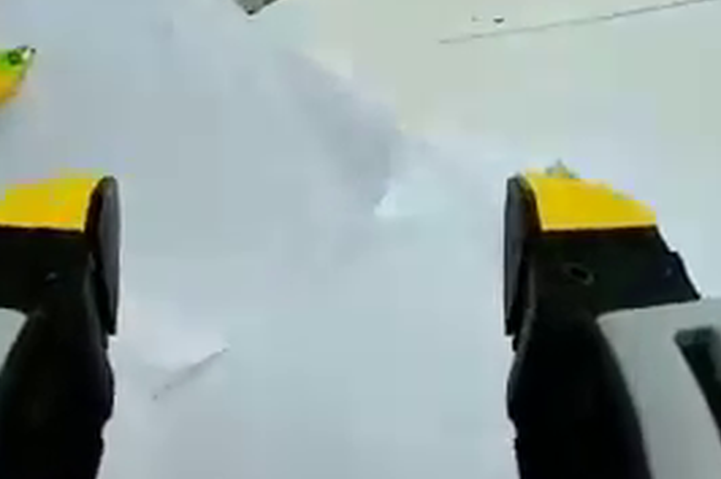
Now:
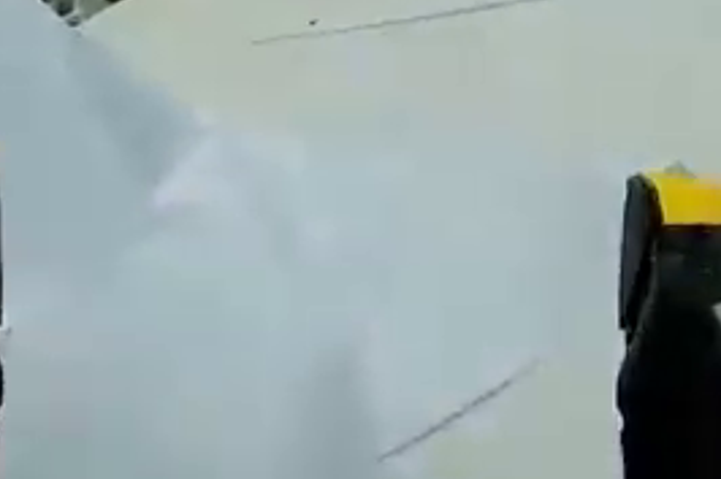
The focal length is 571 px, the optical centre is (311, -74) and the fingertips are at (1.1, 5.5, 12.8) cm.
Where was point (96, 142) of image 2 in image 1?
[307, 156]
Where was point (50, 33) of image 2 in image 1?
[247, 44]
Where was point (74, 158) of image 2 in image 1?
[283, 172]
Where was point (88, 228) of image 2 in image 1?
[294, 241]
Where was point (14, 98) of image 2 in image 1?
[212, 111]
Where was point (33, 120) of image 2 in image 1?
[232, 132]
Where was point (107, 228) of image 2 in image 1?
[314, 241]
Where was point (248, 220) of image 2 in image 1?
[458, 232]
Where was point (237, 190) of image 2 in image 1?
[448, 201]
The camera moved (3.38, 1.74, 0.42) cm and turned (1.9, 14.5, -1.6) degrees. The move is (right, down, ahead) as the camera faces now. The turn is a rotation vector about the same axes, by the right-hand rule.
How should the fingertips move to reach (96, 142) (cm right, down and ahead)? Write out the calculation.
In image 1: (307, 156)
Lens distortion: too large to triangulate
Depth by eye ≈ 27.7 cm
Right of the camera ≈ -11.6 cm
Down from the camera ≈ 11.6 cm
From the fingertips = (right, down, depth) - fingertips = (-11.6, 11.6, 27.7) - (1.1, 5.5, 12.8) = (-12.7, 6.1, 14.9) cm
If I closed now, would that point be between the fingertips? no
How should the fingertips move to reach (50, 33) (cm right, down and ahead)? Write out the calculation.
In image 1: (247, 44)
Lens distortion: too large to triangulate
Depth by eye ≈ 29.9 cm
Right of the camera ≈ -14.9 cm
Down from the camera ≈ 6.1 cm
From the fingertips = (right, down, depth) - fingertips = (-14.9, 6.1, 29.9) - (1.1, 5.5, 12.8) = (-16.0, 0.6, 17.1) cm
If I closed now, would that point be between the fingertips? no
